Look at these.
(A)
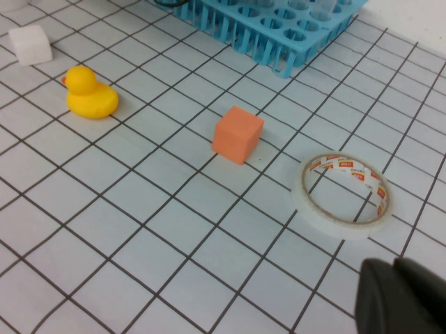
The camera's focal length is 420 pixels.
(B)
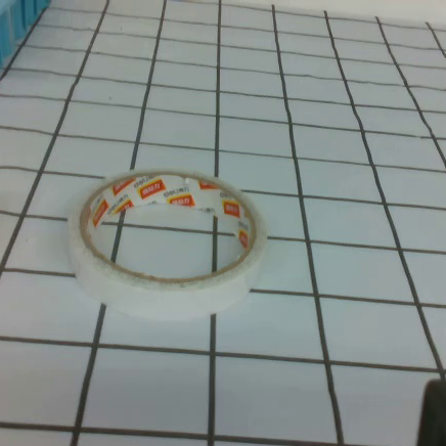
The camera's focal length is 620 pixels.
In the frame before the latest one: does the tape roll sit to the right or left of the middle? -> right
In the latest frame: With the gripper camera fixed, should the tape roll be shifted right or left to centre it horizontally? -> right
